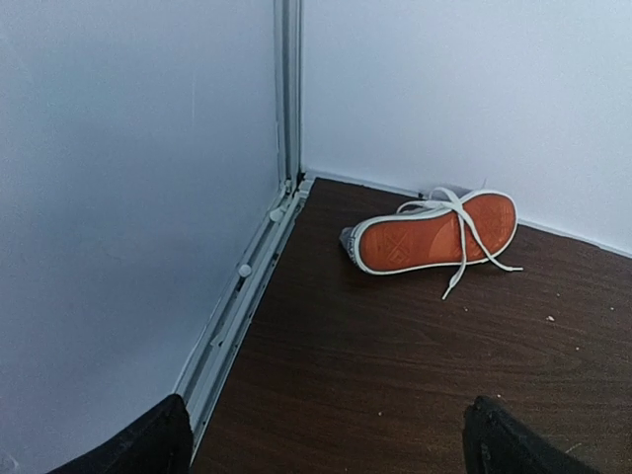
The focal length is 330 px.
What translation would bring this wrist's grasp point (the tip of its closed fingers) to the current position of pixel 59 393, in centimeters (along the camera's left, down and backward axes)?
(16.6, 3.8, -5.5)

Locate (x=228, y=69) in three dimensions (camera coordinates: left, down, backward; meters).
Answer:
(0.093, -0.172, -0.282)

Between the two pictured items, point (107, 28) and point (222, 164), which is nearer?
point (107, 28)

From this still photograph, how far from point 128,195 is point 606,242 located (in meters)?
0.69

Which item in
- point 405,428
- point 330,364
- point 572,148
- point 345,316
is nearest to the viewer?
point 405,428

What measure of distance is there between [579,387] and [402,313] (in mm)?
242

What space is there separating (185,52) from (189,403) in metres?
0.30

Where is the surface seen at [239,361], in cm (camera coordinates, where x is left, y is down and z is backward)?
(8.4, 11.3, -30.9)

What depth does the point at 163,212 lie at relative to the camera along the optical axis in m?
0.24

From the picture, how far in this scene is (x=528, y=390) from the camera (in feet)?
0.96

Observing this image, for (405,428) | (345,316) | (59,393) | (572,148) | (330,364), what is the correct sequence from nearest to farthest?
(59,393) < (405,428) < (330,364) < (345,316) < (572,148)

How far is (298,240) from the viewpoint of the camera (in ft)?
1.39

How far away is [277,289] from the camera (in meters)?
0.37

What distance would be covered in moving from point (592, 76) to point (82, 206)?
1.802 ft

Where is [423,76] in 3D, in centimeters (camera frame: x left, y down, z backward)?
(-12.9, -22.3, -38.3)

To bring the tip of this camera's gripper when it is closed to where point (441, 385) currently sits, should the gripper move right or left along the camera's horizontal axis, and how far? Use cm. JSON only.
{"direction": "right", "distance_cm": 11.7}

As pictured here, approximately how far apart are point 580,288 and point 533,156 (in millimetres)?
207

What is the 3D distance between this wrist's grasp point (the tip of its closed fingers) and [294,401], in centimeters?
21.5

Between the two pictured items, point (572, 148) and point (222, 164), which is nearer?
point (222, 164)

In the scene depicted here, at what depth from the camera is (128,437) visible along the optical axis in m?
0.07

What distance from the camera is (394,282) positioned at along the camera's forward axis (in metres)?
0.39

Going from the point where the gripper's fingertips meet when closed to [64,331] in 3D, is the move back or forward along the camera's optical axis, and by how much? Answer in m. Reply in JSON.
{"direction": "forward", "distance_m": 0.062}

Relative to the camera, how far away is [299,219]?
0.45 m

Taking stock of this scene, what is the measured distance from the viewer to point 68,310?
0.16 metres

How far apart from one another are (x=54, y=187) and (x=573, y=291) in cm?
56.6

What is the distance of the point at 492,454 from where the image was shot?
75mm

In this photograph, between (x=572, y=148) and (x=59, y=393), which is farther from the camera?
(x=572, y=148)
